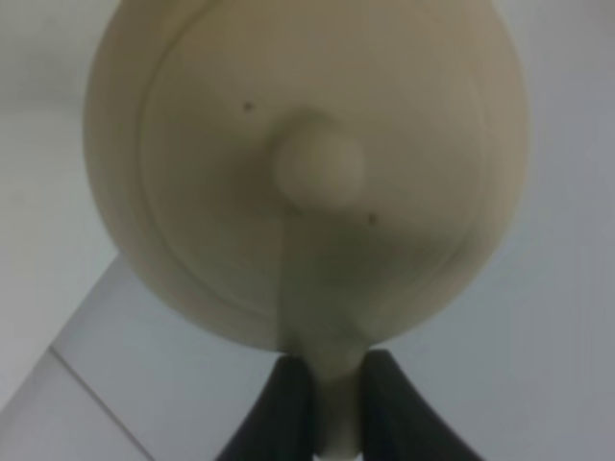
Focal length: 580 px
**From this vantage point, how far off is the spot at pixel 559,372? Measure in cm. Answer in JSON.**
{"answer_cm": 34}

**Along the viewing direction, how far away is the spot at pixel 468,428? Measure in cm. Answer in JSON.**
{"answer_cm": 37}

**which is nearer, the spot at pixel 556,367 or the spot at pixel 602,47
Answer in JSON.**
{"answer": "spot at pixel 602,47"}

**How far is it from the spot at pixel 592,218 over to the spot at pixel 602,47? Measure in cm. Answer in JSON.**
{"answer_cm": 9}

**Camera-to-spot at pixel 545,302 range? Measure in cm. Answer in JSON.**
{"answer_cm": 34}

